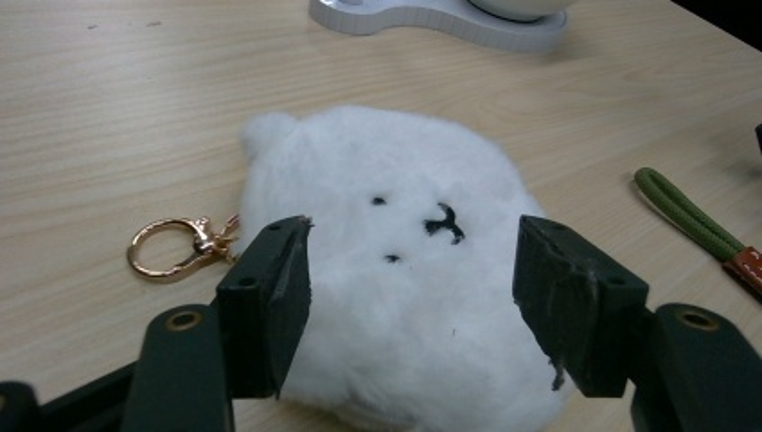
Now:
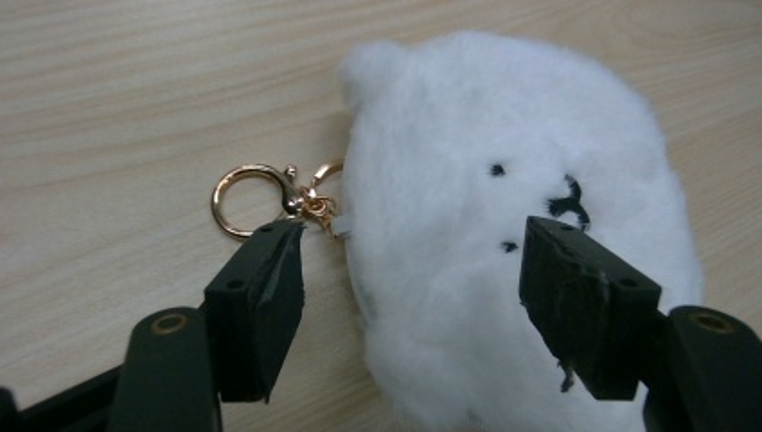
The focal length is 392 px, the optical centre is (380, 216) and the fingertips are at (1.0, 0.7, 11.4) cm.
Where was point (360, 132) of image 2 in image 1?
[253, 172]
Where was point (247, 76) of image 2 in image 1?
[171, 156]
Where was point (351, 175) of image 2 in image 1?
[243, 203]
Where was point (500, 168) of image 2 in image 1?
[381, 199]
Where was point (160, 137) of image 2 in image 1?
[88, 203]
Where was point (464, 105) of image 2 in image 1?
[345, 154]
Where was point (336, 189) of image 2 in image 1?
[239, 228]
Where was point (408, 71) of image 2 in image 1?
[296, 130]
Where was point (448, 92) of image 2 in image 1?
[330, 144]
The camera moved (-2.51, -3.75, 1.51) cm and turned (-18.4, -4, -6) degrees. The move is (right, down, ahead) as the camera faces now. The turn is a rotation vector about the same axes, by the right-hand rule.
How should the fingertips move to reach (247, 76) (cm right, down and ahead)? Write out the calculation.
Same point in image 1: (171, 156)
Lens distortion: small
With the camera's turn undone = (171, 156) rotated by (18.4, 4, 6) degrees = (198, -3)
Shift in y = -3 - 76 = -79 px
Pixels from centre = -3 - 216 = -219 px
Depth = (focal length * move down - pixels from centre * move ahead) / shift = (392 * (-3.75) - (-219) * 1.51) / (-79) = (-1470 - (-330.69)) / (-79) = -1139.31 / (-79) = 14.4 cm
Right of the camera = (x - centre x) * depth / focal length = (247 - 380) * 14.4 / 392 = -4.9 cm
Down from the camera = (y - centre y) * depth / focal length = (76 - 216) * 14.4 / 392 = -5.1 cm
From the fingertips = (right, down, depth) - fingertips = (-4.9, -5.1, 14.4) - (1.0, 0.7, 11.4) = (-5.9, -5.8, 3.0) cm
Between the fingers? no
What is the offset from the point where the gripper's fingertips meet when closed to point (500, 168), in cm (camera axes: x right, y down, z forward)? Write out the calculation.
Same point in image 1: (381, 199)
Lens distortion: small
With the camera's turn undone = (381, 199) rotated by (18.4, 4, 6) degrees = (418, 68)
Shift in y = 68 - 168 = -100 px
Pixels from centre = 68 - 216 = -148 px
Depth = (focal length * move down - pixels from centre * move ahead) / shift = (392 * (-3.75) - (-148) * 1.51) / (-100) = (-1470 - (-223.48)) / (-100) = -1246.52 / (-100) = 12.5 cm
Right of the camera = (x - centre x) * depth / focal length = (500 - 380) * 12.5 / 392 = 3.8 cm
Down from the camera = (y - centre y) * depth / focal length = (168 - 216) * 12.5 / 392 = -1.5 cm
From the fingertips = (right, down, depth) - fingertips = (3.8, -1.5, 12.5) - (1.0, 0.7, 11.4) = (2.8, -2.2, 1.1) cm
Between the fingers? no
